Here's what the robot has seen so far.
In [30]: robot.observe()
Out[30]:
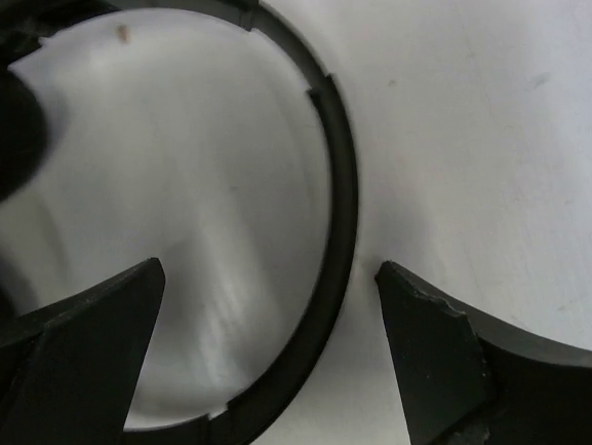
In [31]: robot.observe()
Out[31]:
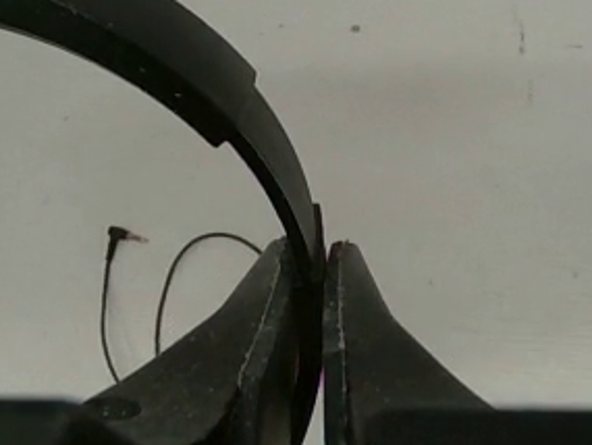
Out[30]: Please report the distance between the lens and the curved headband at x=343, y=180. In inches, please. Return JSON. {"result_in": 5.5}
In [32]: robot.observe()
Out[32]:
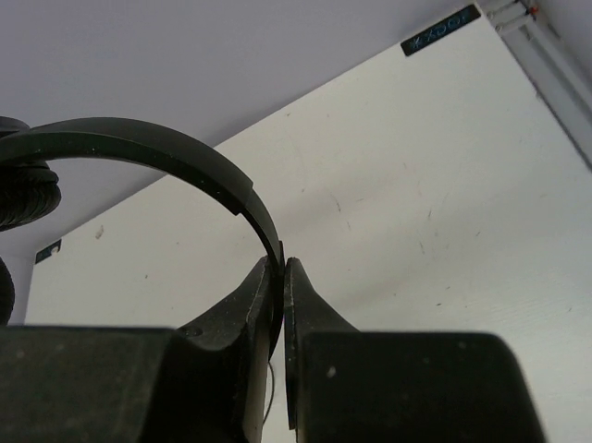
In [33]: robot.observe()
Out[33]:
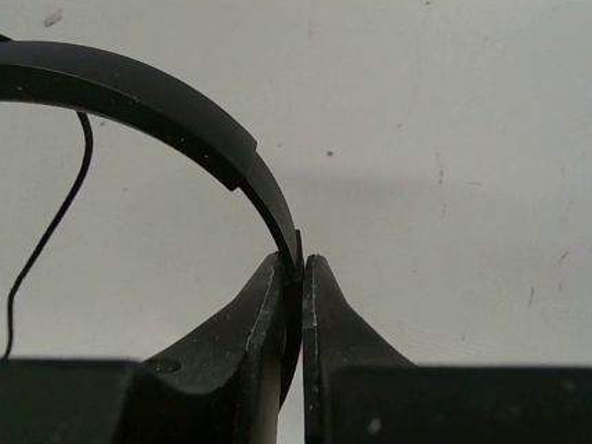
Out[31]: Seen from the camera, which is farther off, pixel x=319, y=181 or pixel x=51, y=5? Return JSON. {"result": "pixel x=319, y=181"}
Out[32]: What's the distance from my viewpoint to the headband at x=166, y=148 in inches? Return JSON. {"result_in": 4.4}
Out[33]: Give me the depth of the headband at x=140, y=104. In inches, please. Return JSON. {"result_in": 4.3}
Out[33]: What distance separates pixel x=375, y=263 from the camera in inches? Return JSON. {"result_in": 19.0}
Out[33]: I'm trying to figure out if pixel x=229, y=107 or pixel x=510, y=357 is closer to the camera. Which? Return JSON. {"result": "pixel x=510, y=357"}
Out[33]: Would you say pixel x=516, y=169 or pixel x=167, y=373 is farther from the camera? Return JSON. {"result": "pixel x=516, y=169"}
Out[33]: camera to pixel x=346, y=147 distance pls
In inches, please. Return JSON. {"result_in": 21.2}
